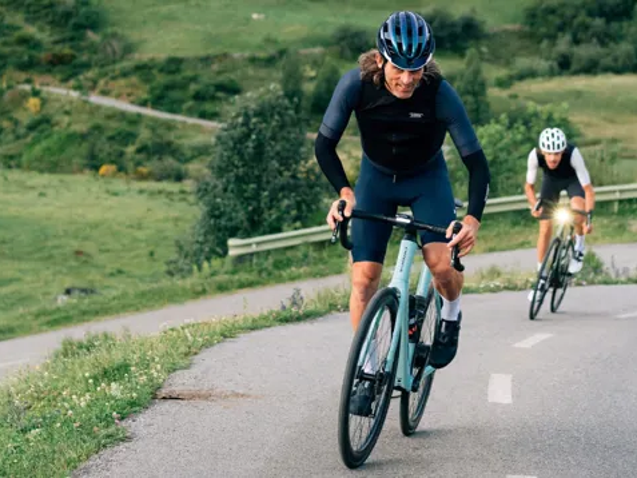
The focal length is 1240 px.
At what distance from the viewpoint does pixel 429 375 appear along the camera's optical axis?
770 cm

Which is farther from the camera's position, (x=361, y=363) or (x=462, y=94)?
(x=462, y=94)

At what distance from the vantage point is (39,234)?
53.6 meters

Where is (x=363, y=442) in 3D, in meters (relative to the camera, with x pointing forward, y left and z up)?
(6.75, -0.25, -1.10)

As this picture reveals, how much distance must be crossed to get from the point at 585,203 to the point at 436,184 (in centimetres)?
760

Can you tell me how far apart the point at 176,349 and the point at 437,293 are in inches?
140

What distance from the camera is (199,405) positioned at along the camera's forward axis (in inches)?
327

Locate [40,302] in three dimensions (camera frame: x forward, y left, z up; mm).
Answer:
(39413, 8929, -2043)

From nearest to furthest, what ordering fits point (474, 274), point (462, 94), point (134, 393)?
1. point (134, 393)
2. point (474, 274)
3. point (462, 94)

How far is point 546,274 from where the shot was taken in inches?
559

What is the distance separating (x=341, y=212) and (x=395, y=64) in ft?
2.68

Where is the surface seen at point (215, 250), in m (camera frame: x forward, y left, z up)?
(30.41, 2.53, -0.28)

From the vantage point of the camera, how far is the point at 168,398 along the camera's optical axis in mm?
8496

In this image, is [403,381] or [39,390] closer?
[403,381]

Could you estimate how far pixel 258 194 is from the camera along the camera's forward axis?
3064 cm

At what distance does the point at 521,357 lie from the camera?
35.8 ft

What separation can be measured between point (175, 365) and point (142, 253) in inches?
1594

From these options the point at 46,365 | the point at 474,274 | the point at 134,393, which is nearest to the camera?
the point at 134,393

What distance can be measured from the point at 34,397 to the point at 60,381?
11.0 inches

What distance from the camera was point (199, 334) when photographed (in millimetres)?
11498

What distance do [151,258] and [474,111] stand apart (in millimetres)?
27836

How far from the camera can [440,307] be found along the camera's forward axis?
758cm

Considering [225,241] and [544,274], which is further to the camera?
[225,241]
